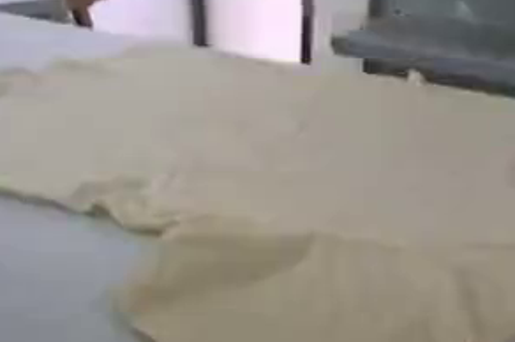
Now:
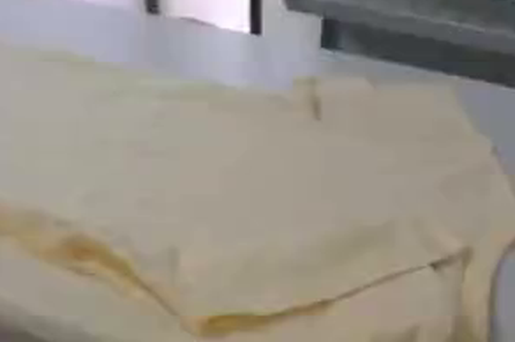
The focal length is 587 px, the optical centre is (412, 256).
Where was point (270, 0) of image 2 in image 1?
[319, 45]
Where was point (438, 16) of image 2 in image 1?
[478, 57]
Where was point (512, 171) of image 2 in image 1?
out of view
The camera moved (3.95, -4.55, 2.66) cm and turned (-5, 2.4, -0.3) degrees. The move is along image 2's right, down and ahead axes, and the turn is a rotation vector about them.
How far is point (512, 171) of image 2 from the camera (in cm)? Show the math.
Same point in image 1: out of view, so can't triangulate
Depth ≈ 47.1 cm
